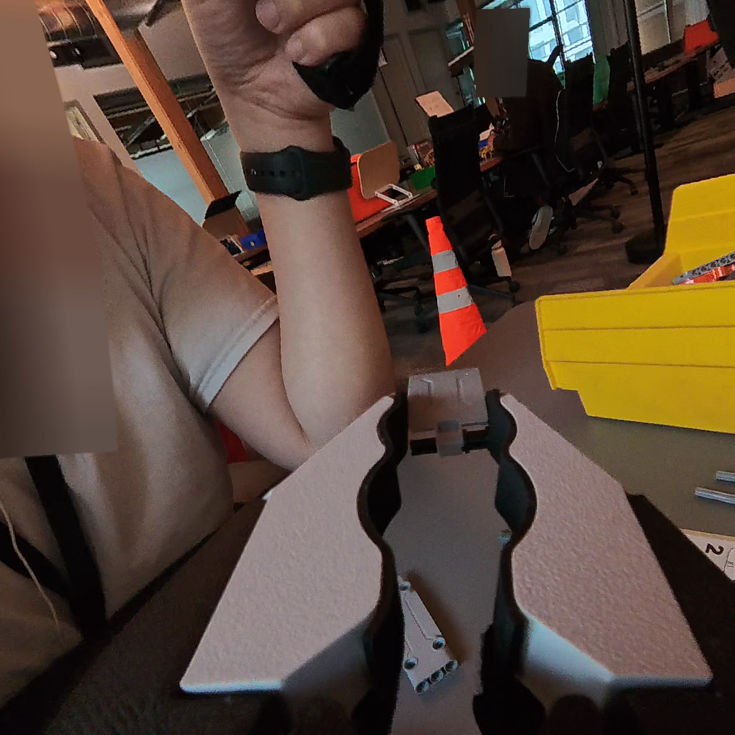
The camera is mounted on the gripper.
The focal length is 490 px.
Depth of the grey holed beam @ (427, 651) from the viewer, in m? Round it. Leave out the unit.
0.2
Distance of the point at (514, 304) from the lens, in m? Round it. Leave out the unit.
2.6
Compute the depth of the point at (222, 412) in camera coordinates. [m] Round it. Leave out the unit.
0.4
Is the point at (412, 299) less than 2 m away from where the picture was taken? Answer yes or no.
No
